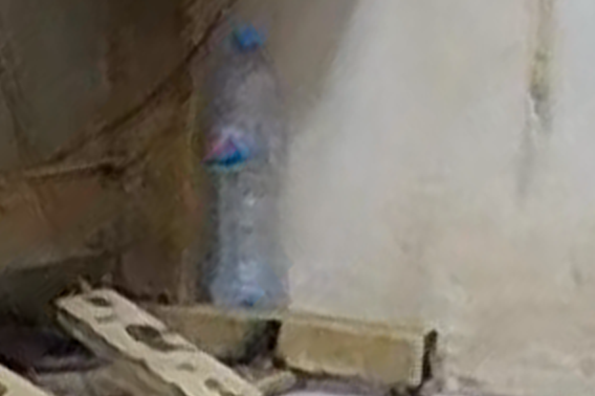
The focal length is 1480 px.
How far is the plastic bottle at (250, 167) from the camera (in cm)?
180.0
